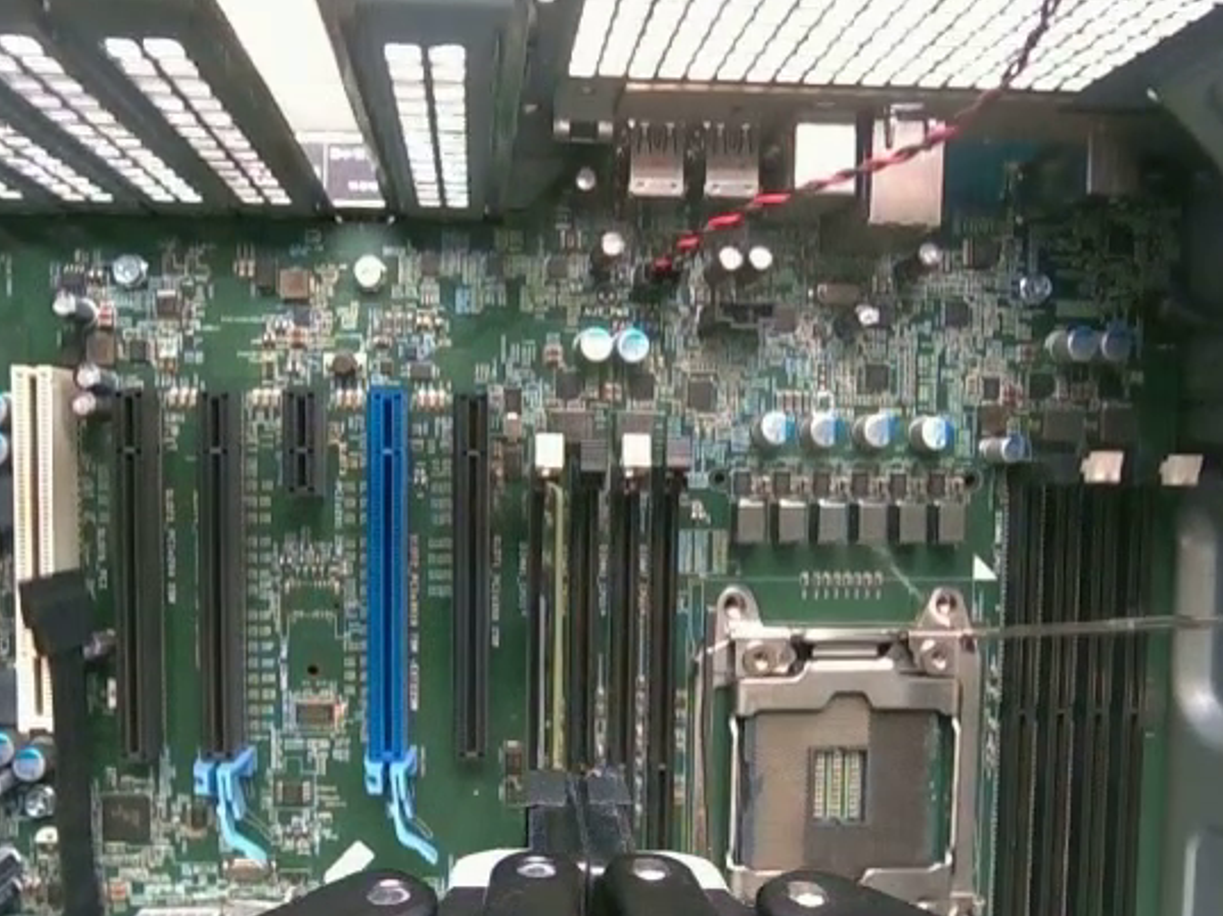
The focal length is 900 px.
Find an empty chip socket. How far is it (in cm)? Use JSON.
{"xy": [836, 769], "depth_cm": 23.4}
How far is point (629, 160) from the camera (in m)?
0.211
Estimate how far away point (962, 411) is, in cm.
23.4
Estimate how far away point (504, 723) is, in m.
0.231
